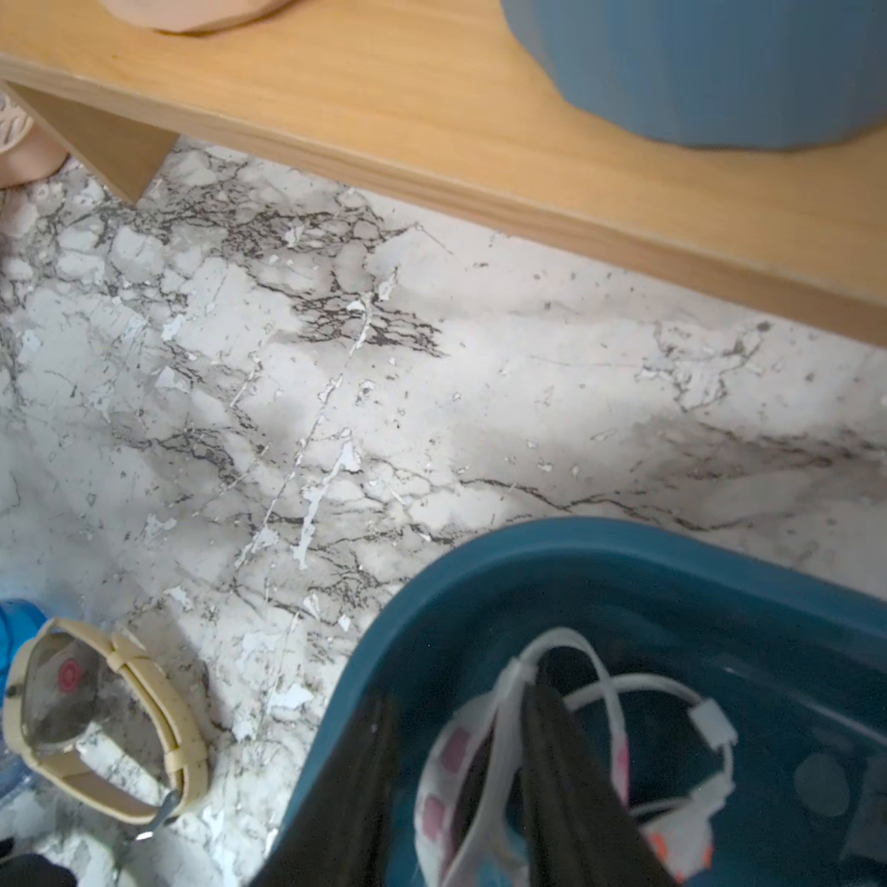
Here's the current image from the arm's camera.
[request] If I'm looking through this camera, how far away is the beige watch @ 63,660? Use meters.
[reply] 0.170 m.
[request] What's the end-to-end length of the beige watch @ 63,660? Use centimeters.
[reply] 7.1 cm.
